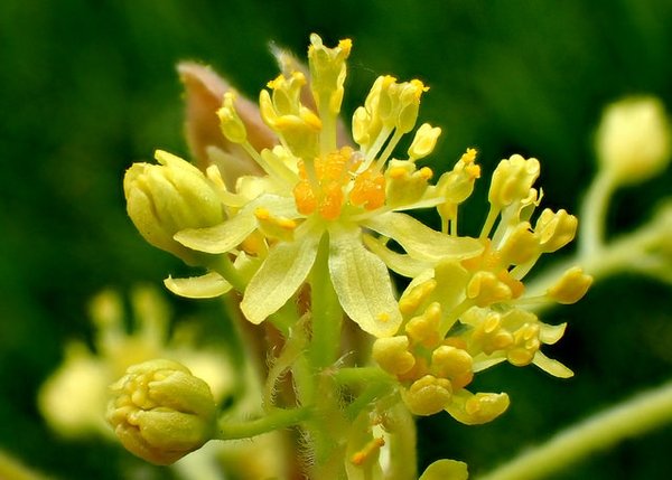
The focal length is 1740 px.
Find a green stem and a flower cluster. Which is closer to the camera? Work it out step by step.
Green stem: at (600, 261), depth ≈ 6.6 cm
Flower cluster: at (346, 253), depth ≈ 4.4 cm
Compare the depths: 4.4 < 6.6
Answer: flower cluster
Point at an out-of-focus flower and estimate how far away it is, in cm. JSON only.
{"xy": [121, 353], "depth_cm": 6.6}
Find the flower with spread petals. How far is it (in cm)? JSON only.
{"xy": [324, 196], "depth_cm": 4.5}
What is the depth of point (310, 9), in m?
0.086
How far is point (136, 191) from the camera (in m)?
0.042
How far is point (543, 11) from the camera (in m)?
0.084
